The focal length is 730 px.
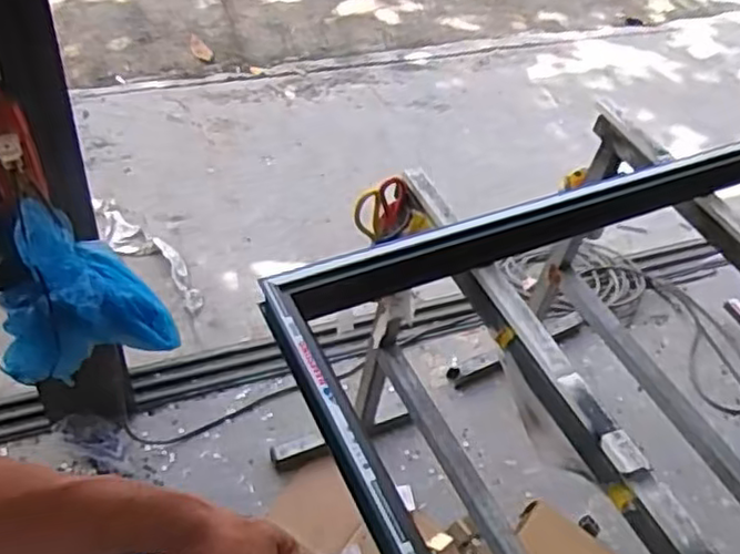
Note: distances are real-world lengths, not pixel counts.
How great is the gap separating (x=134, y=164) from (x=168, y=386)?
80.8 cm

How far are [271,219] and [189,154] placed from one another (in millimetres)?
375

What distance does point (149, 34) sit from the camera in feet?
8.721

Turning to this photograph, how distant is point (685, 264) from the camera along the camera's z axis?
6.803 feet

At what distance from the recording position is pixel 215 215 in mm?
2062

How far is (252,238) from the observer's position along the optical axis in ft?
6.731

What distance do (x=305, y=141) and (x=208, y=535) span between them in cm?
183.4

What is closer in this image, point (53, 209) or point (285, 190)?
point (53, 209)

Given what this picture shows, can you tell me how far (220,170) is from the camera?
2.192 metres

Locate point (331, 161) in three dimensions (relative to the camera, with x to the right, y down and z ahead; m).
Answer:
(-0.118, -0.350, 2.191)

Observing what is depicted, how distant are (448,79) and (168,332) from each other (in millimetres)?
1757

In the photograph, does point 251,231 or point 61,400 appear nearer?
point 61,400

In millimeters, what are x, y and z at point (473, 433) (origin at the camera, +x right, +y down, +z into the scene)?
(235, 359, 1667)

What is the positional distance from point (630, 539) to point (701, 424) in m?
0.309

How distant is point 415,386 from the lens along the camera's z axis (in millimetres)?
1327

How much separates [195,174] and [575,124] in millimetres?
1251

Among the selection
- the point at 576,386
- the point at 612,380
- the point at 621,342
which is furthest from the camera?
the point at 612,380

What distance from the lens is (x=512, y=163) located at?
8.004 ft

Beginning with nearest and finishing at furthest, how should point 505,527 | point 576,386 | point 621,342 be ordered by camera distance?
1. point 576,386
2. point 505,527
3. point 621,342

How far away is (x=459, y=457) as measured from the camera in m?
1.252

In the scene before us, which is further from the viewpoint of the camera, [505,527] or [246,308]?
[246,308]

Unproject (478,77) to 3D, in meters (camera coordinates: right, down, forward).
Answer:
(0.396, -0.731, 2.664)

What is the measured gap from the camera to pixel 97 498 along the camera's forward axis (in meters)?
0.518
